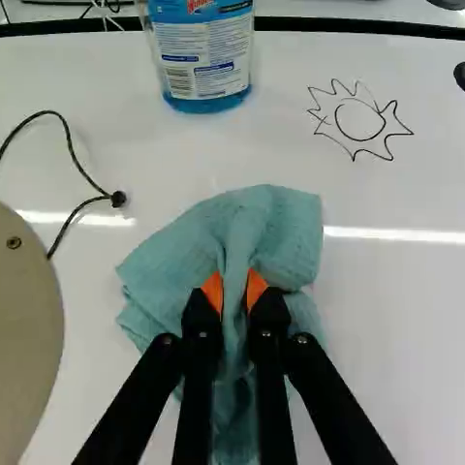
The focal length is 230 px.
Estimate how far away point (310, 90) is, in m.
0.31
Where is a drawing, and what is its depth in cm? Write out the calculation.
Position in the image: (360, 120)
Opposite edges: (311, 86), (389, 141)
Size in the image = sqrt((389 - 311)**2 + (141 - 86)**2) = 95 px
Real size ~ 12.3 cm
Distance from the camera = focal length * real size / size in the image = 230 * 12.3 / 95 = 29.8 cm
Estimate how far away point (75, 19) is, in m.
0.35
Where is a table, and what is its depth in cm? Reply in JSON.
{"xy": [427, 339], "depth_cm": 20.1}
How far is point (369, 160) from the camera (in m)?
0.27
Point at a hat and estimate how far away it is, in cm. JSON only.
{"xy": [15, 329], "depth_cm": 19.8}
